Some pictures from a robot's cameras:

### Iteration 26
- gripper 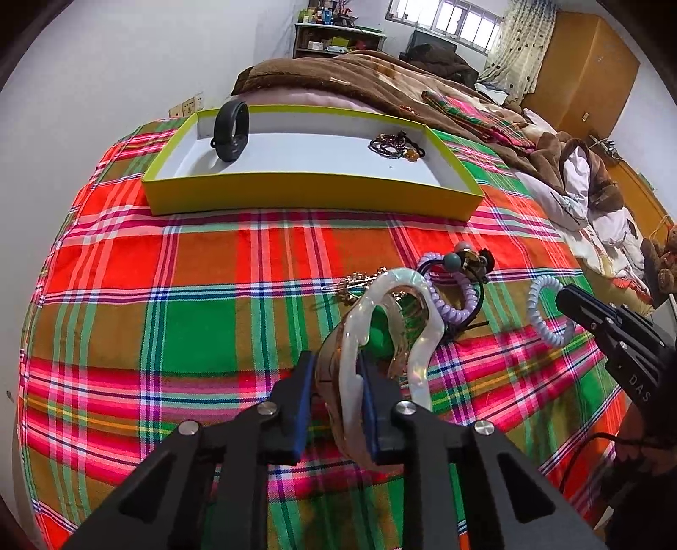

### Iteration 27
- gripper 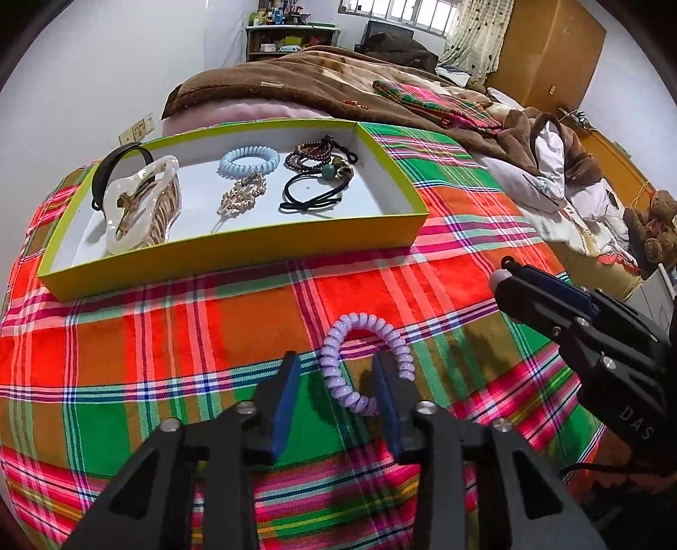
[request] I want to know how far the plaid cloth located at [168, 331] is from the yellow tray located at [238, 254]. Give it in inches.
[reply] 2.3 inches
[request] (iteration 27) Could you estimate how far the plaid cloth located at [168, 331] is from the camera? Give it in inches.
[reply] 4.8 inches
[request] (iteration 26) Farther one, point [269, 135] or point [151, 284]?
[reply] point [269, 135]
